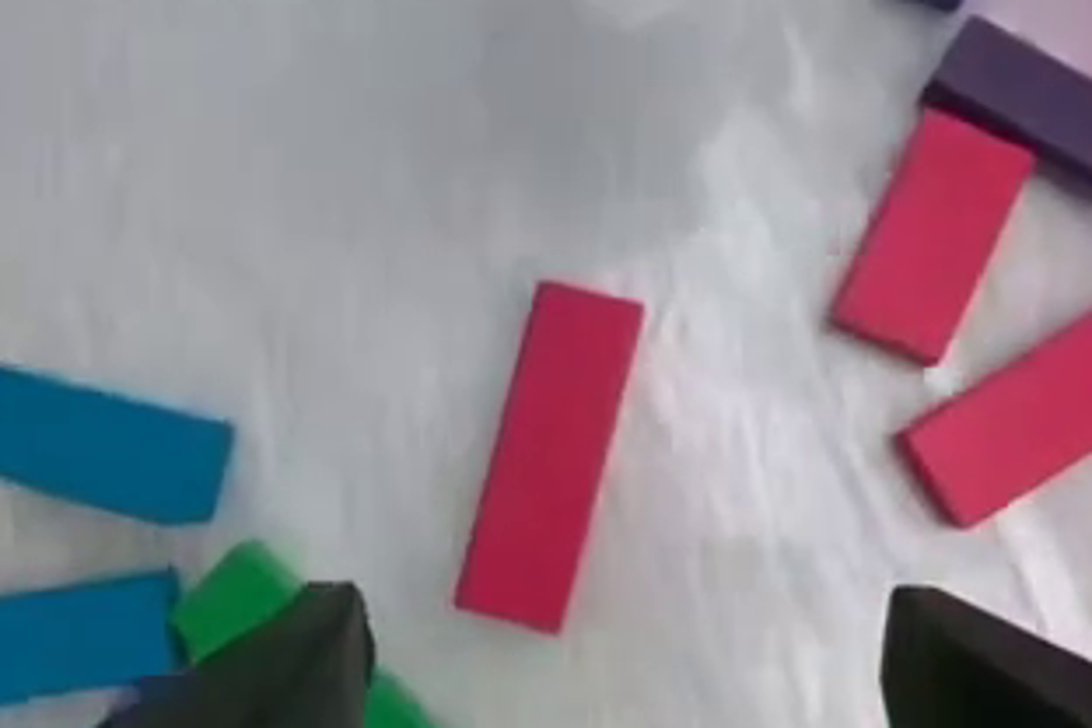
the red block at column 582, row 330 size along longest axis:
9 cm
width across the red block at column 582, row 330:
3 cm
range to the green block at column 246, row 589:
30 cm
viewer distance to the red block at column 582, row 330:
30 cm
